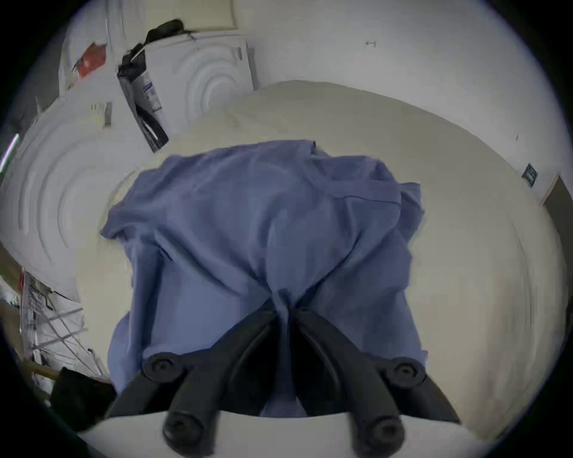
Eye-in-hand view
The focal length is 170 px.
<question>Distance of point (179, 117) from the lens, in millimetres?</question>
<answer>Approximately 417 mm.</answer>
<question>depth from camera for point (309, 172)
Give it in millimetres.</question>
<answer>Depth: 176 mm.</answer>
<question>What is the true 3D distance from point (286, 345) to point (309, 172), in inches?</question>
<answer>approx 6.3 in</answer>
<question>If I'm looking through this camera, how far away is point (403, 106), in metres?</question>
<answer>The depth is 0.391 m.</answer>
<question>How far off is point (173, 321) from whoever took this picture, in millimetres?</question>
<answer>113 mm or so.</answer>
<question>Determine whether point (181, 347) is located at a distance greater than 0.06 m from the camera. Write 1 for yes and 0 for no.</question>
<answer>1</answer>
